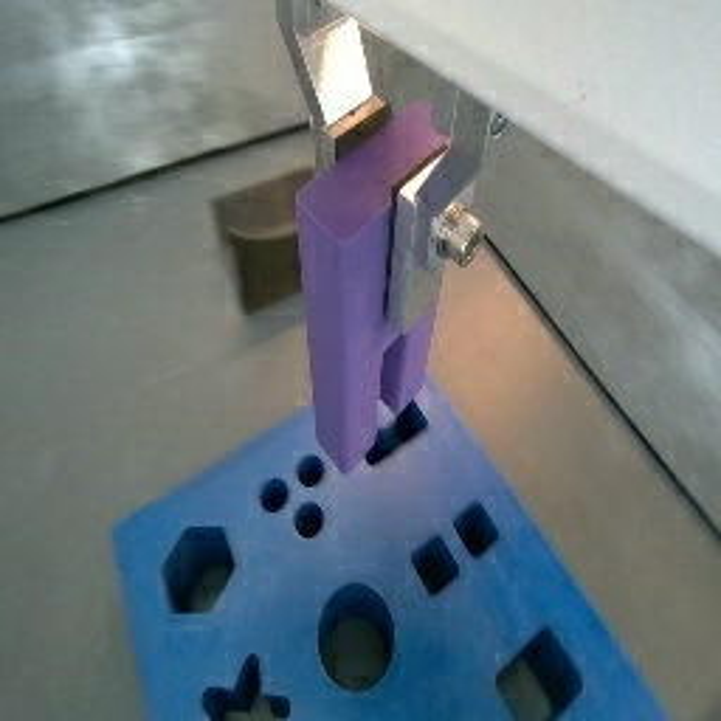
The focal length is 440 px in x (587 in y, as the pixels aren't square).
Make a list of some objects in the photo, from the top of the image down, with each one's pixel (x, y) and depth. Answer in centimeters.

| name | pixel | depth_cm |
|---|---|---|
| brown metal block | [257, 223] | 48.1 |
| blue shape sorting board | [412, 584] | 25.6 |

